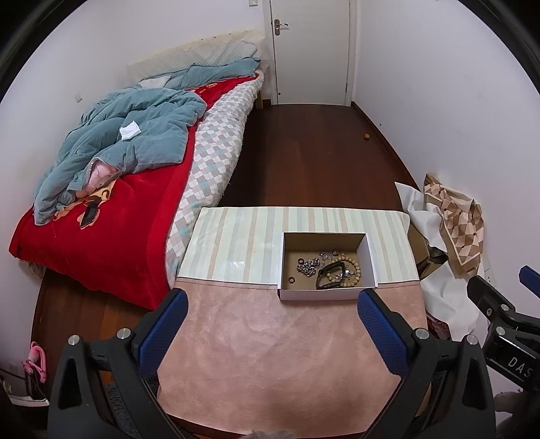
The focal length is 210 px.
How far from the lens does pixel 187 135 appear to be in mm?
693

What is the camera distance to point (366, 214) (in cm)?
51.7

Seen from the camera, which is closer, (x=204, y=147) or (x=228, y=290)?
(x=228, y=290)

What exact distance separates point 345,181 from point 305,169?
0.917 feet

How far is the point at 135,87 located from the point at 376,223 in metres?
2.107

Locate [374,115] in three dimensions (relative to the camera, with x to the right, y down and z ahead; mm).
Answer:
(961, -1057, 1550)

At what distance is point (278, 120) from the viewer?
1804 millimetres

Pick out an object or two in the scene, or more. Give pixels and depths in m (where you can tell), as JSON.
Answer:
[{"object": "white cardboard box", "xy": [317, 294], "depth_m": 0.355}, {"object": "small dark ring", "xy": [291, 279]}, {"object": "wooden bead bracelet", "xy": [356, 266]}, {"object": "black band", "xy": [328, 274]}, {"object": "silver chain", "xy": [308, 265]}, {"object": "striped cloth", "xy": [236, 236], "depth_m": 0.499}]

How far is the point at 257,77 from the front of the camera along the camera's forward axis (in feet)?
4.567

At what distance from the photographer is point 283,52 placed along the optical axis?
1538 mm

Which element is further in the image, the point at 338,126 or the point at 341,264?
the point at 338,126

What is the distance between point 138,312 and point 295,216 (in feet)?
2.915

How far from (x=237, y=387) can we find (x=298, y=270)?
0.273 meters

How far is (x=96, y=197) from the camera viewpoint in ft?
1.981

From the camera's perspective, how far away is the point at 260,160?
1.415 meters

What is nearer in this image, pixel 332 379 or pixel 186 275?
pixel 332 379

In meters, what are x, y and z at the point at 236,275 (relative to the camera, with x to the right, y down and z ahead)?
(-0.076, 0.100, 0.440)

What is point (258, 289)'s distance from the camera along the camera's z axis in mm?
418
